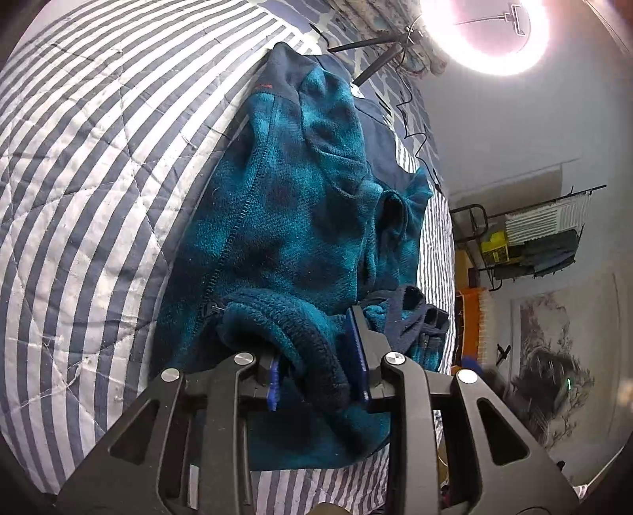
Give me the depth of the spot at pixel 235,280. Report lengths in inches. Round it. 6 in
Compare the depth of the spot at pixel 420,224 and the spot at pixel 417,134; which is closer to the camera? the spot at pixel 420,224
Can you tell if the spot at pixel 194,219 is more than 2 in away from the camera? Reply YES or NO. YES
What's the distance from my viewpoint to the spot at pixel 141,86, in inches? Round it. 5 in
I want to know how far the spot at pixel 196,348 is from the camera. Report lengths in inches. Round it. 5 in
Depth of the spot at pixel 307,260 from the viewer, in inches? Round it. 7 in
